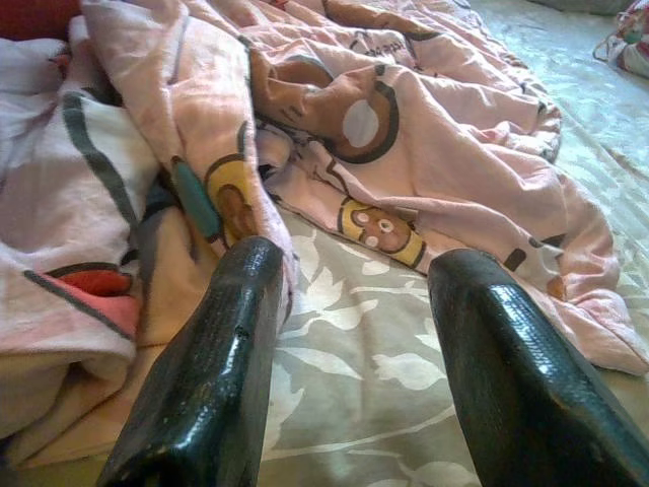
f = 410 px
How far is the spot at column 210, row 105 from me, looking through this camera?
(1) 0.229 m (2) 0.120 m
Answer: (1) 0.229 m
What's the z-distance of the spot at column 53, row 176 from the camera?
(1) 0.204 m (2) 0.129 m (3) 0.081 m (4) 0.051 m
Answer: (1) 0.204 m
Farther one, the spot at column 627, row 69 or the spot at column 594, row 328?
(1) the spot at column 627, row 69 (2) the spot at column 594, row 328
Answer: (1) the spot at column 627, row 69
